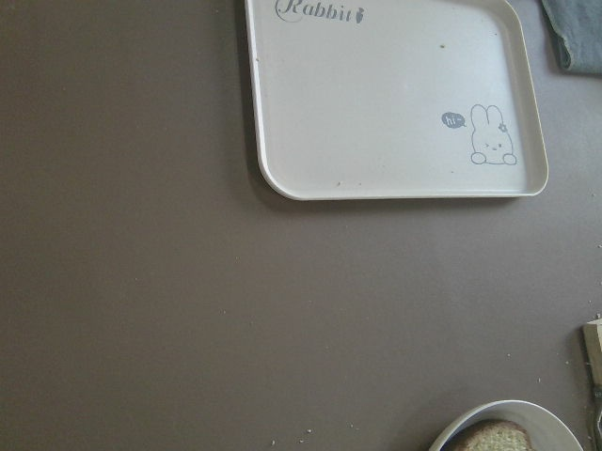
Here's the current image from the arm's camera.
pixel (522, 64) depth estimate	47cm.
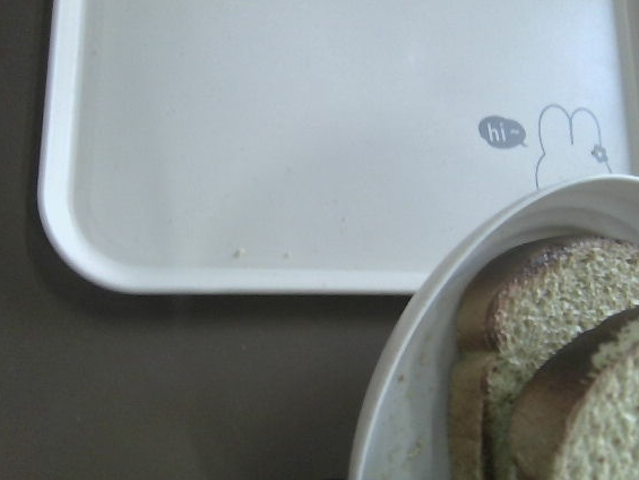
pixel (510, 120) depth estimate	27cm.
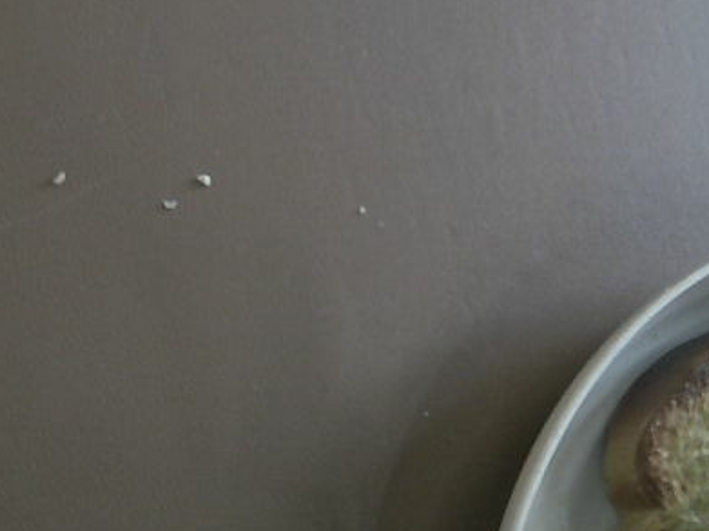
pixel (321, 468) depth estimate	18cm.
